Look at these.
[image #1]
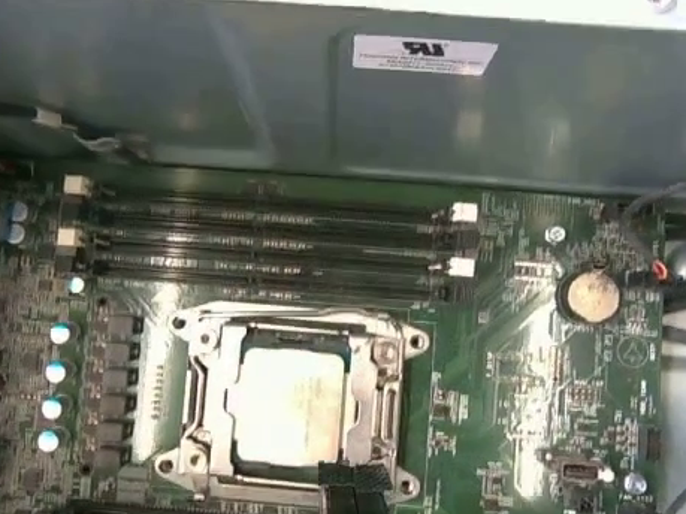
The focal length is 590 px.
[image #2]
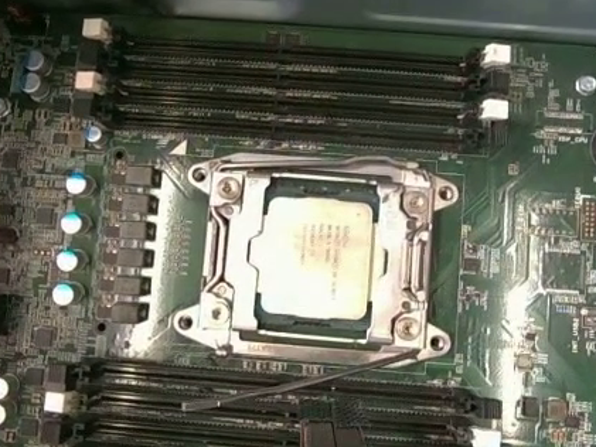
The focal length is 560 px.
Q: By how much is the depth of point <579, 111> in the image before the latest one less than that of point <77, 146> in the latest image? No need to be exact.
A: 6 centimetres
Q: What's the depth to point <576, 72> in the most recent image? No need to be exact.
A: 22 centimetres
